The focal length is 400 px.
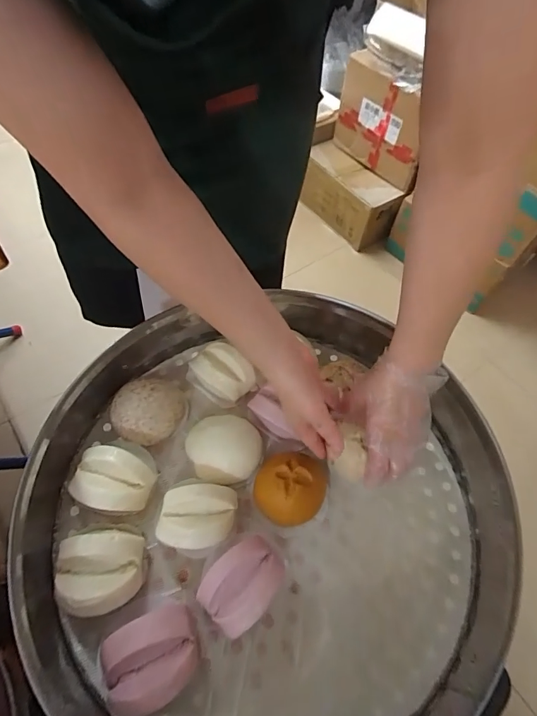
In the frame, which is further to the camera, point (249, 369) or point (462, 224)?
point (249, 369)

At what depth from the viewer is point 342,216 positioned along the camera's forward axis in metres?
1.418

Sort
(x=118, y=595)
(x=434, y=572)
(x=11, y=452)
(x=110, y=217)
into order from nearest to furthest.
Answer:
(x=110, y=217)
(x=118, y=595)
(x=434, y=572)
(x=11, y=452)

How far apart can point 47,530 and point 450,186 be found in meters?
0.536

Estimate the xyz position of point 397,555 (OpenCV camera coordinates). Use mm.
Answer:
(150, 229, 465)

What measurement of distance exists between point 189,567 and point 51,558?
15.2 cm

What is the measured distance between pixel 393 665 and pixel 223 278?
16.66 inches

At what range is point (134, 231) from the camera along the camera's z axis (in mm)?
313

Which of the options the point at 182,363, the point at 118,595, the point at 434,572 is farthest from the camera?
the point at 182,363

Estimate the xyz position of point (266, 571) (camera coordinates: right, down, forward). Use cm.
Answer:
(-0.2, 21.8, 40.9)

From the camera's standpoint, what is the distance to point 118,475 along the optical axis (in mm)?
455

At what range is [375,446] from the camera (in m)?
0.438

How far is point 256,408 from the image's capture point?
1.681ft

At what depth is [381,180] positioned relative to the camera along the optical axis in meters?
1.393

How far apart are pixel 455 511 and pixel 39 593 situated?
0.482 metres

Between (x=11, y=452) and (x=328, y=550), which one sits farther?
(x=11, y=452)

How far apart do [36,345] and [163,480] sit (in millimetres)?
881

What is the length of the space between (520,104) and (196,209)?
0.247 m

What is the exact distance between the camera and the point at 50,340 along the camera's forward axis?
120.2 centimetres

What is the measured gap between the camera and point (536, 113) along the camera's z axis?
26.6cm

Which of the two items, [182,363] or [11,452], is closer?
[182,363]

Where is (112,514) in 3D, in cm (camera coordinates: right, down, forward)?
(-18.5, 18.5, 47.4)

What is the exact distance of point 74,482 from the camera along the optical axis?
0.451 meters
